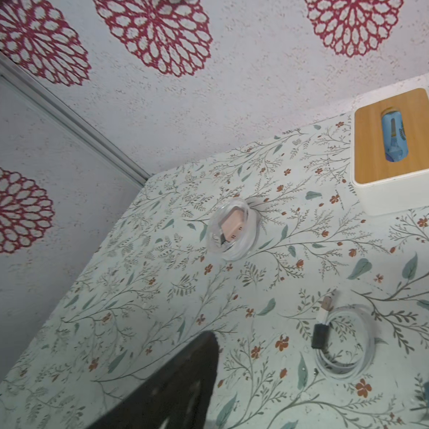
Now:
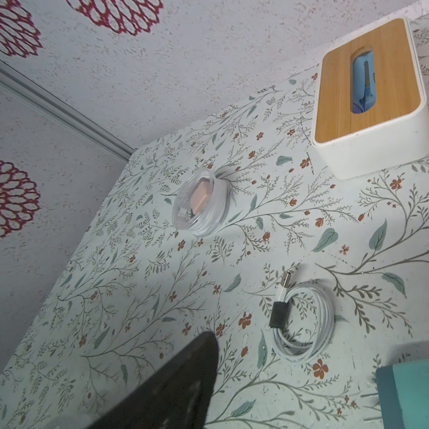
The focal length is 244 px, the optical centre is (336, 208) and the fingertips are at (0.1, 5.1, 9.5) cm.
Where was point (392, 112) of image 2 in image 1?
[423, 163]
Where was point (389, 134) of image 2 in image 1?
[422, 181]
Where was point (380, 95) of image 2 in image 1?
[411, 149]
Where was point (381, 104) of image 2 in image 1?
[412, 156]
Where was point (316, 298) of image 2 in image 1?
[356, 322]
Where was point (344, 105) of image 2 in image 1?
[379, 154]
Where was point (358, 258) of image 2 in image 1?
[392, 286]
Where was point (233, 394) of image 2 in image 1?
[273, 415]
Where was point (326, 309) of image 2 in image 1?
[368, 332]
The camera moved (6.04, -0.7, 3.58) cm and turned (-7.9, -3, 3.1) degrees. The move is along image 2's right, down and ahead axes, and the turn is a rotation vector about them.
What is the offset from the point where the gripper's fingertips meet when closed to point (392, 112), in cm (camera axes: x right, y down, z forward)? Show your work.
In image 1: (423, 163)
Lens distortion: small
Without the rotation = (423, 163) rotated by (7.9, 3, -3.1) degrees = (438, 120)
Shift in x = 438 - 392 = 46 px
Pixels from centre = 438 - 336 = 102 px
Depth = (focal length * move right - pixels from centre * move ahead) / shift = (244 * 6.04 - 102 * 3.58) / 46 = (1473.76 - 365.16) / 46 = 1108.6 / 46 = 24.1 cm
Right of the camera: about 5.4 cm
Down from the camera: about -8.9 cm
From the fingertips = (right, down, depth) - fingertips = (5.4, -8.9, 24.1) - (0.1, 5.1, 9.5) = (5.3, -14.0, 14.6) cm
Would the fingertips close on that exact spot? no
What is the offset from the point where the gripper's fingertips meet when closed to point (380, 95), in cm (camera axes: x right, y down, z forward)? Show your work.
In image 1: (411, 149)
Lens distortion: small
Without the rotation = (411, 149) rotated by (7.9, 3, -3.1) degrees = (425, 106)
Shift in x = 425 - 380 = 45 px
Pixels from centre = 425 - 336 = 89 px
Depth = (focal length * move right - pixels from centre * move ahead) / shift = (244 * 6.04 - 89 * 3.58) / 45 = (1473.76 - 318.62) / 45 = 1155.14 / 45 = 25.7 cm
Right of the camera: about 4.6 cm
Down from the camera: about -11.0 cm
From the fingertips = (right, down, depth) - fingertips = (4.6, -11.0, 25.7) - (0.1, 5.1, 9.5) = (4.5, -16.1, 16.2) cm
Would the fingertips close on that exact spot? no
